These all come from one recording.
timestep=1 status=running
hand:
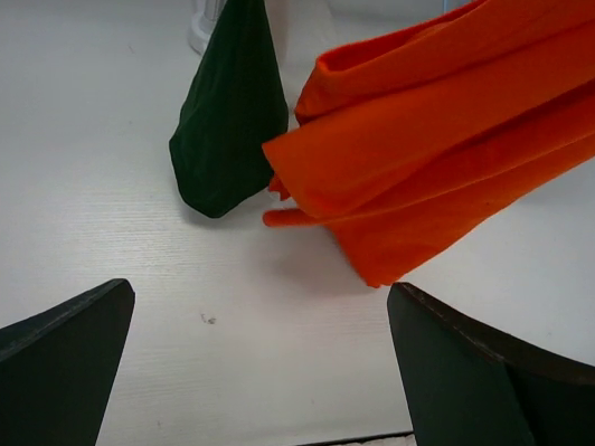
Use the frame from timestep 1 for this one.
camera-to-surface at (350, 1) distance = 69.9 cm
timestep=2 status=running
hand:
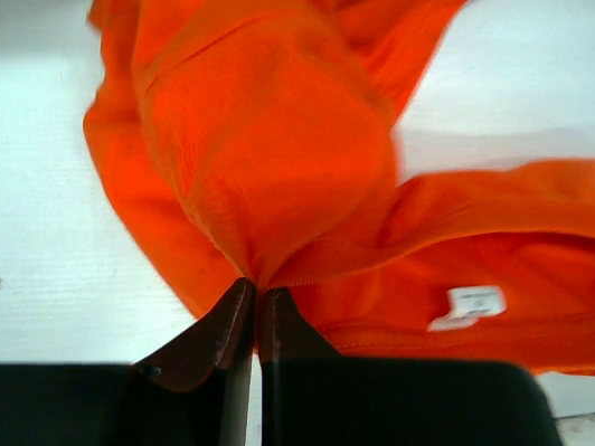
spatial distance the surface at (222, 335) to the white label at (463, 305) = 16.2 cm
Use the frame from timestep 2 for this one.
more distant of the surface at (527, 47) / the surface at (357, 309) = the surface at (527, 47)
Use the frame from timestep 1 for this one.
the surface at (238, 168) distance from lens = 48.3 cm
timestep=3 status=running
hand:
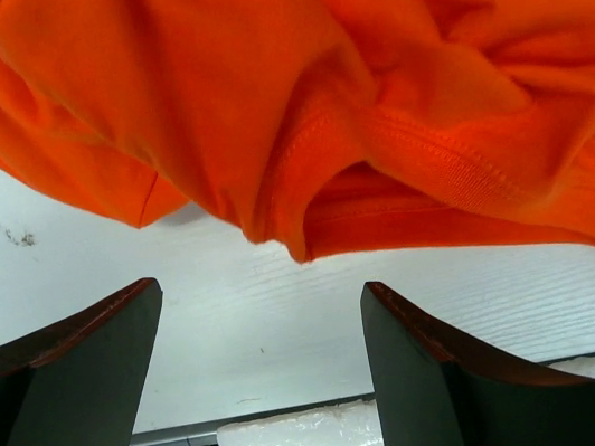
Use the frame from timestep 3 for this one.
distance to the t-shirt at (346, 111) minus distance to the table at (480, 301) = -9.1 cm
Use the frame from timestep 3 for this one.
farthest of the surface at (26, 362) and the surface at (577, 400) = the surface at (26, 362)
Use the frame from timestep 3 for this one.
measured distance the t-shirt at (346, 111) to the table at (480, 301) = 14.4 cm
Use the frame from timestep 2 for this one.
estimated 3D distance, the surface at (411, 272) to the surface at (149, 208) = 13.6 cm
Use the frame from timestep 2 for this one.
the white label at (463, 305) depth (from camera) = 22.2 cm
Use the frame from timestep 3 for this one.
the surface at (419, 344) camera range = 9.0 cm
